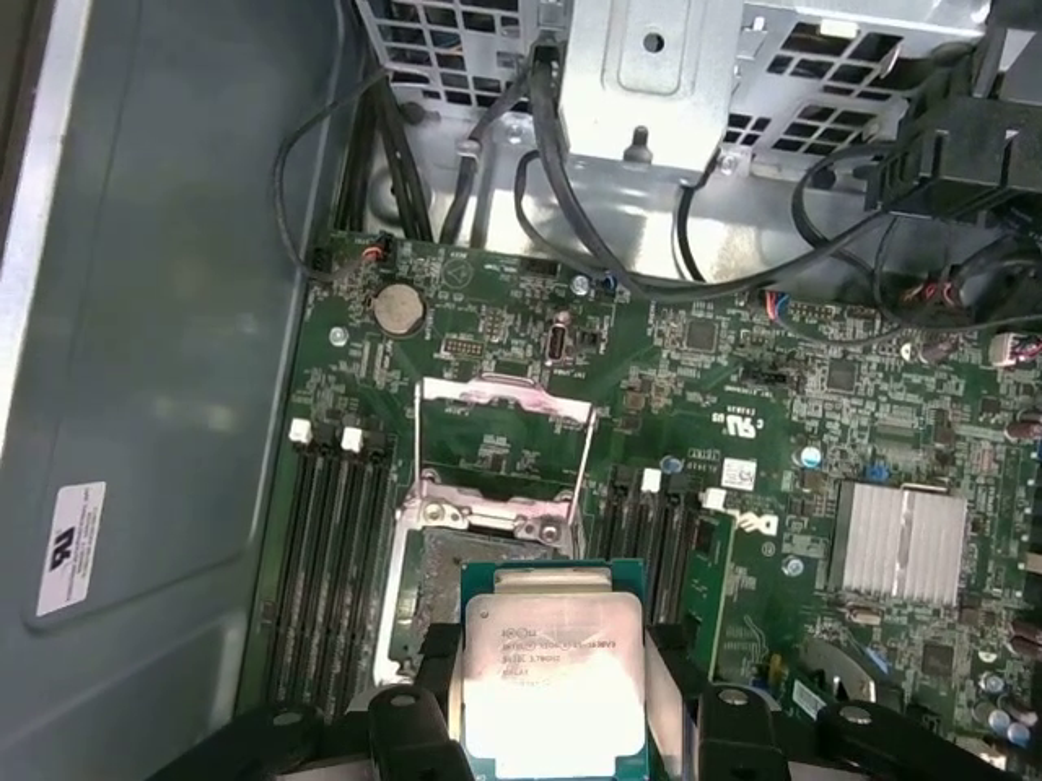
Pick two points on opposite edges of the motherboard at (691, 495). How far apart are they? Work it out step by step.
Actual size ≈ 30.1 cm
Edges: (276, 470), (1030, 517)
Apparent size = sqrt((1030 - 276)^2 + (517 - 470)^2) = 755 px
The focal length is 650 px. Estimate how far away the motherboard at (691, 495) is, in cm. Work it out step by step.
Distance from the camera = focal length * actual size / apparent size = 650 * 30.1 / 755 = 25.9 cm
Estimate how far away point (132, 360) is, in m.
0.161
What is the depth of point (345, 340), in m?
0.264
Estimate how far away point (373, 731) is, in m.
0.099
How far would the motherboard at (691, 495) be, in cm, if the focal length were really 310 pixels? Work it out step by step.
Distance from the camera = focal length * actual size / apparent size = 310 * 30.1 / 755 = 12.4 cm
